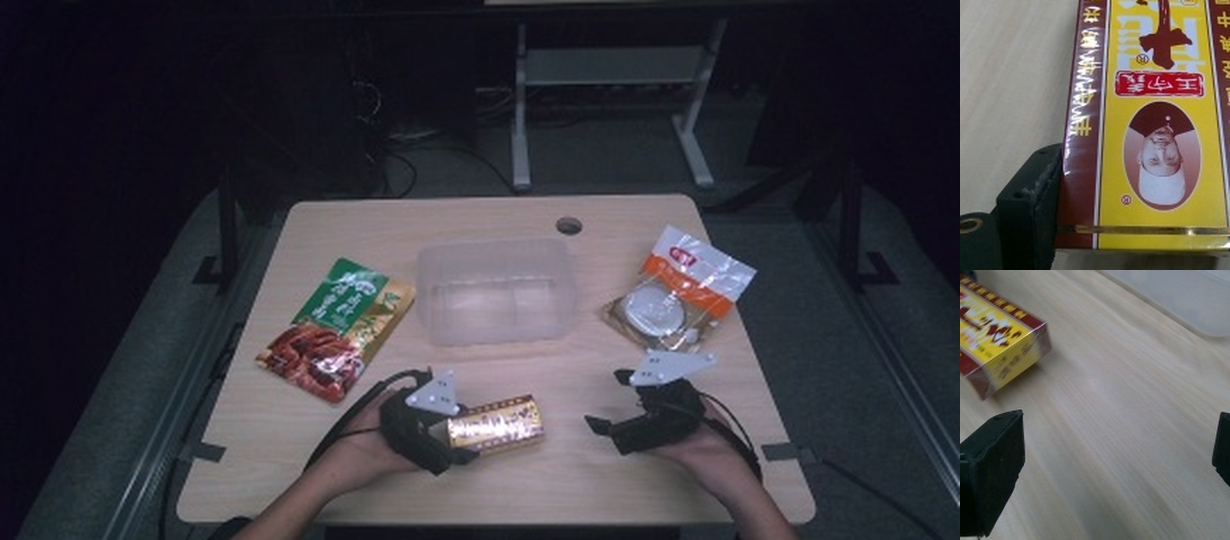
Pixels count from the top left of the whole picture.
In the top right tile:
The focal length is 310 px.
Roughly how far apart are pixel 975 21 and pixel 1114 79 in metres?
0.113

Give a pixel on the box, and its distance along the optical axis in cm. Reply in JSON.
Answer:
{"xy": [1161, 118], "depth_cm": 8.1}

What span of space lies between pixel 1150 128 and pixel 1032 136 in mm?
71

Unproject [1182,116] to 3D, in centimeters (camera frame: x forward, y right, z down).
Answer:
(8.1, 2.4, -0.5)

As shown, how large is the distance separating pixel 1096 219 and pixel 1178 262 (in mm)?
56

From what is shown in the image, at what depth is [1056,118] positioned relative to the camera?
141 millimetres

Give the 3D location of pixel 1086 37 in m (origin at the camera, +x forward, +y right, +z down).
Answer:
(0.096, -0.002, -0.030)

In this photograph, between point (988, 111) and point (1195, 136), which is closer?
point (1195, 136)

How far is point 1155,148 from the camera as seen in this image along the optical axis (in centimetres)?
7.8

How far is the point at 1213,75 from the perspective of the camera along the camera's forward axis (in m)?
0.086

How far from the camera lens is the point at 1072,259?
11.5 cm

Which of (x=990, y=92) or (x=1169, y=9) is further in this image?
(x=990, y=92)

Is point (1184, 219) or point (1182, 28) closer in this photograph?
point (1184, 219)

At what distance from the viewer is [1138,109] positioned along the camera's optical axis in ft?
0.273

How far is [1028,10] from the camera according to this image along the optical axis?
169 millimetres

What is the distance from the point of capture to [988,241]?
0.196 feet

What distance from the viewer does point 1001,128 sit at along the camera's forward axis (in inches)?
5.54

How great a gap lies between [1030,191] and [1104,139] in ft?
0.078
